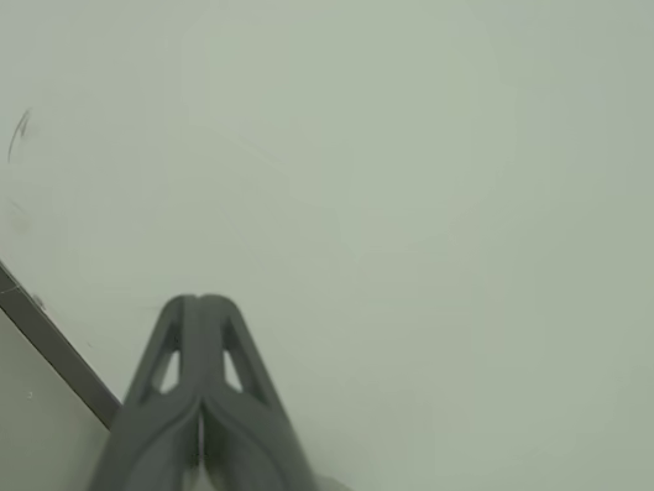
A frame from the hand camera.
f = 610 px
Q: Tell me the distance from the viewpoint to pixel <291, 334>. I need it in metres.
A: 0.718 metres
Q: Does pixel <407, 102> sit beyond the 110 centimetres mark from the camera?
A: no
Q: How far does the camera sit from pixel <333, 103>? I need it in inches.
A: 21.9 inches
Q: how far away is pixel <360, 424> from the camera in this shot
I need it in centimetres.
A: 80.8 centimetres
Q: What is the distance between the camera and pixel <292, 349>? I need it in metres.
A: 0.732 metres
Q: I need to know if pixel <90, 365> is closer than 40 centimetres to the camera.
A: no
